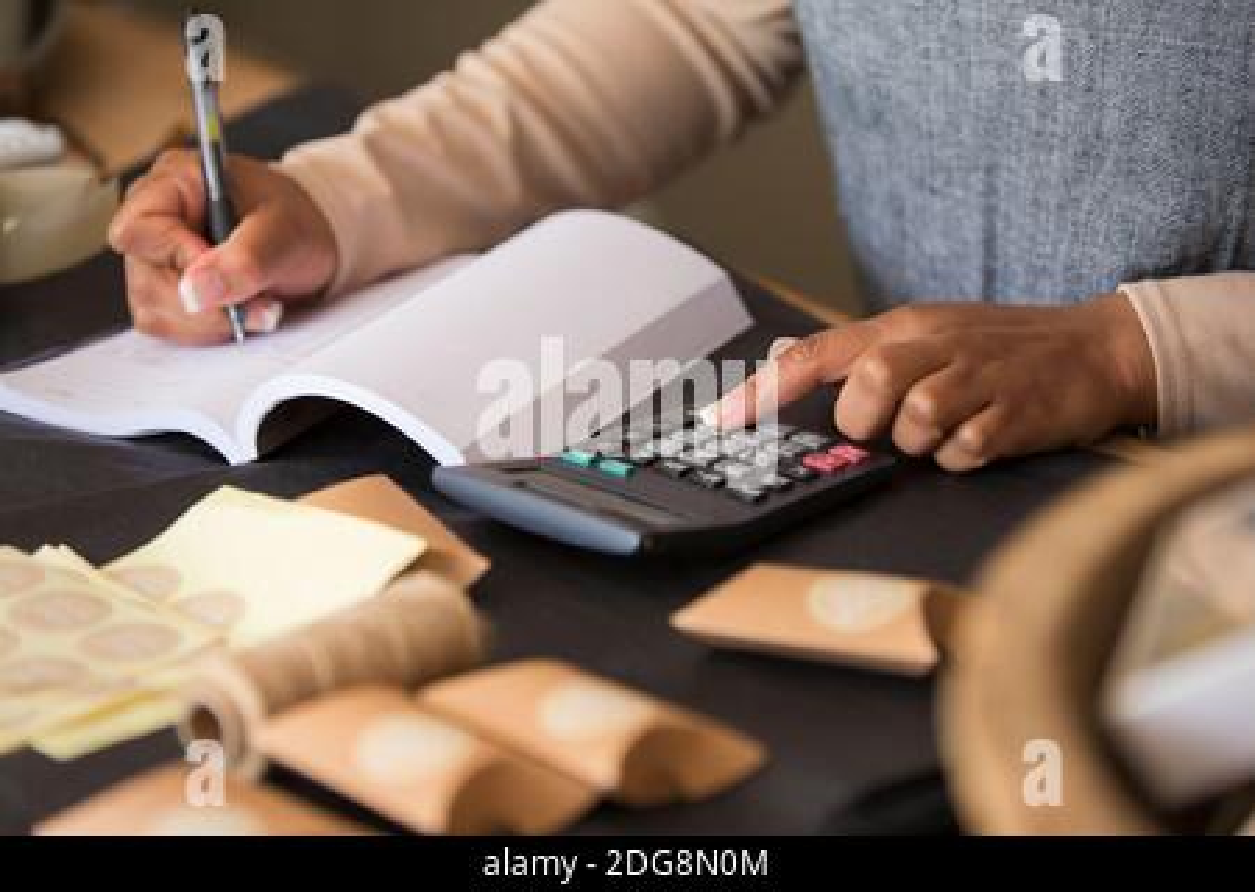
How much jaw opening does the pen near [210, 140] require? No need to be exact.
10 mm
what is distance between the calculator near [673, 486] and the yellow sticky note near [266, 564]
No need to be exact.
142 mm
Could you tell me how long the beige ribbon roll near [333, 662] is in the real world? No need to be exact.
95 mm
